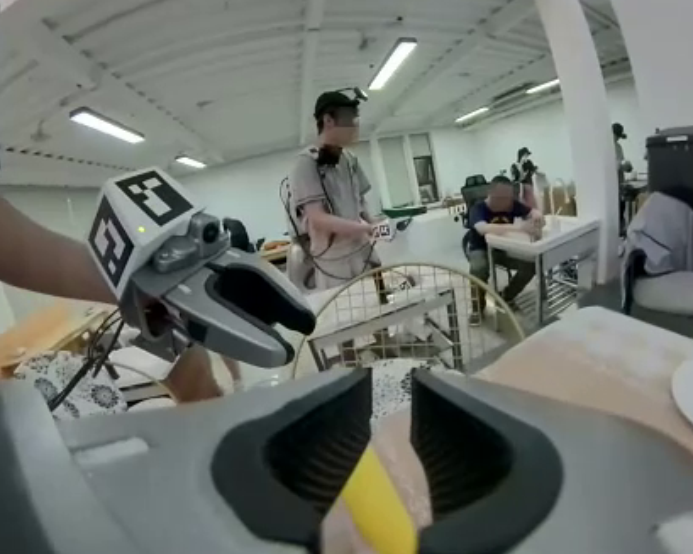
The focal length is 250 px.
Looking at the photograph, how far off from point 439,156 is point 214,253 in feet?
19.14

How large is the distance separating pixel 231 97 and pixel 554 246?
395.1cm

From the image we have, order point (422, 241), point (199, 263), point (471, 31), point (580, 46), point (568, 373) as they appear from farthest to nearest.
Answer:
point (422, 241) > point (471, 31) > point (580, 46) > point (568, 373) > point (199, 263)

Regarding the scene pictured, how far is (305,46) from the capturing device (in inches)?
73.25

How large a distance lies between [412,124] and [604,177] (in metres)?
4.56

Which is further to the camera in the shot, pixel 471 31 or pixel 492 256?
pixel 471 31

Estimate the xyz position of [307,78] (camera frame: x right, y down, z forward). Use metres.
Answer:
(-0.552, -2.362, 2.551)

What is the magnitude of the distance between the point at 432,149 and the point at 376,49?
3.04m

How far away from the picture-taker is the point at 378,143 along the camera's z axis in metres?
5.00

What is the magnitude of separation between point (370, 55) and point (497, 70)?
2440mm

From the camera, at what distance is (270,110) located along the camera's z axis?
360.9 cm

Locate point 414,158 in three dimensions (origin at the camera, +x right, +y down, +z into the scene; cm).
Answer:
(143.8, -258.1, 500.4)

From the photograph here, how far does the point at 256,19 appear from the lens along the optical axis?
149.5 cm

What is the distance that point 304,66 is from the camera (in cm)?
232.0

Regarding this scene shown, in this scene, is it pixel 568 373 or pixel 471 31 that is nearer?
pixel 568 373

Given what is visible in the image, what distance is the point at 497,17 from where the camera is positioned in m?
1.54

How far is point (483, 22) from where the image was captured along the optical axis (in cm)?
171.3

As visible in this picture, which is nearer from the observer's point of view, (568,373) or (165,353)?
(165,353)

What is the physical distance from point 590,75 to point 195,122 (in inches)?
187.54

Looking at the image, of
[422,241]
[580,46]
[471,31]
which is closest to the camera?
[580,46]

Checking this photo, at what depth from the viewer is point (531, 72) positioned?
112.36 inches

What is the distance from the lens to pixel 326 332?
108.2 centimetres

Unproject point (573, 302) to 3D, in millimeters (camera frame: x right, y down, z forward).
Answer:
(1687, 247, 1477)
